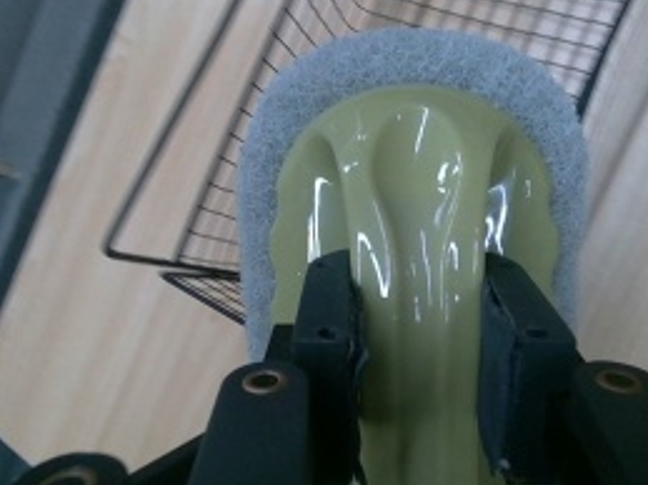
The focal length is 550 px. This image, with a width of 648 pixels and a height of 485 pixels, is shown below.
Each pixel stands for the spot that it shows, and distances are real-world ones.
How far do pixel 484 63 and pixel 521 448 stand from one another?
73 millimetres

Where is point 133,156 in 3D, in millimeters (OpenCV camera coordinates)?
(-134, -61, 397)

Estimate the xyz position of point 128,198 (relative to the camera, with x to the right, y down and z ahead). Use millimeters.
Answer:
(-137, -31, 394)

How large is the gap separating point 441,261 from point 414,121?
24mm

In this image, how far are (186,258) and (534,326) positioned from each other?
0.31m

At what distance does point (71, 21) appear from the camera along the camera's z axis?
1.38m

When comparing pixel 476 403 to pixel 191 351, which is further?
pixel 191 351

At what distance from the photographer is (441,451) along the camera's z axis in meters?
0.09

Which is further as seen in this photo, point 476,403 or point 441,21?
point 441,21

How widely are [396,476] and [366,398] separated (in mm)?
13

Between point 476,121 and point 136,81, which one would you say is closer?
point 476,121

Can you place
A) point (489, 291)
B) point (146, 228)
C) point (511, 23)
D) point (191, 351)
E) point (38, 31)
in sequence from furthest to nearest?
point (38, 31), point (146, 228), point (191, 351), point (511, 23), point (489, 291)

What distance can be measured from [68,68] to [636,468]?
153.2 cm

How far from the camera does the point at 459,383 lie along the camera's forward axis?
86mm

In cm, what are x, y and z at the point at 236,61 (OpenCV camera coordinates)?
(-5.7, -12.0, 36.8)

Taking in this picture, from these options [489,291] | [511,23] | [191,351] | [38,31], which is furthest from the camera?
[38,31]

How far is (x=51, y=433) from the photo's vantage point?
1.318 ft

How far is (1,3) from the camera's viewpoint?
4.984ft

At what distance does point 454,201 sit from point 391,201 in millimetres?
10

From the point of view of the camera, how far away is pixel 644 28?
0.859 ft

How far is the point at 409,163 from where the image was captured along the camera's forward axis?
0.294 ft

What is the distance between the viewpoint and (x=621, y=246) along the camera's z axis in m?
0.25

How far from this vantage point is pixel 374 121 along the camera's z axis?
92 mm
